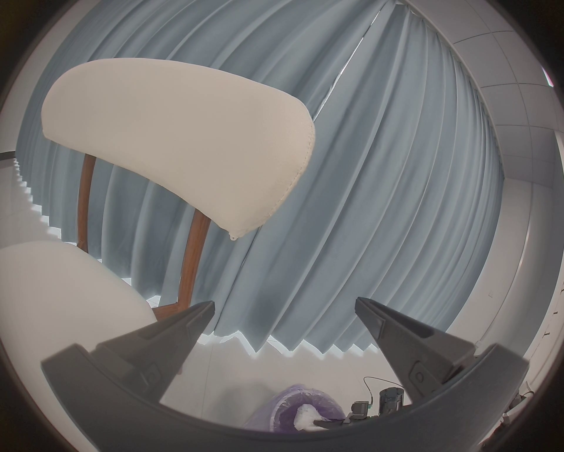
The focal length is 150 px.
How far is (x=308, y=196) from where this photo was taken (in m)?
0.528

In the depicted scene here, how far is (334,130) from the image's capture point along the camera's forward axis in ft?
1.490

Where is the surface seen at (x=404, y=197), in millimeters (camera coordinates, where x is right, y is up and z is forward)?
(545, 128, 561)

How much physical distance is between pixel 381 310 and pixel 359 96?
717 mm

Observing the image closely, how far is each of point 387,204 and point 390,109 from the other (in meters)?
0.445

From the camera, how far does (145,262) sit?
0.400m

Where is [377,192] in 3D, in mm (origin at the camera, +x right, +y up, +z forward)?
(365, 127, 515)

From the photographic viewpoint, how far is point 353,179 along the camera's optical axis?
0.439 meters

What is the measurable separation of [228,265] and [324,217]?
342 mm

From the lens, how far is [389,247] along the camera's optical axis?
0.584m

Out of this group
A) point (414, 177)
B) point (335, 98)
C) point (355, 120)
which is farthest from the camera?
point (414, 177)

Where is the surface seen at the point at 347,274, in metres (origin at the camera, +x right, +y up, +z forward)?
(0.254, -0.187, 0.552)

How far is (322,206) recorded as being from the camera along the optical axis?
1.647 feet

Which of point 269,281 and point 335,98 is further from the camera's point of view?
point 269,281

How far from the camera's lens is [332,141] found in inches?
19.01

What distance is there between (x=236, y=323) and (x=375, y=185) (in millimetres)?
804

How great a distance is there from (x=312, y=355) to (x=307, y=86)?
3.949ft

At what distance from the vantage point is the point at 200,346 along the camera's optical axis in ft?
1.572

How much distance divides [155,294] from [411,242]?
3.797 ft

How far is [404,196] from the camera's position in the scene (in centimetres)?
56.1

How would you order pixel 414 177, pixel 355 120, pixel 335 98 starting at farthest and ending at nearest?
1. pixel 414 177
2. pixel 355 120
3. pixel 335 98

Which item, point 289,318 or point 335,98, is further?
point 289,318

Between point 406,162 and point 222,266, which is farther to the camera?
point 406,162
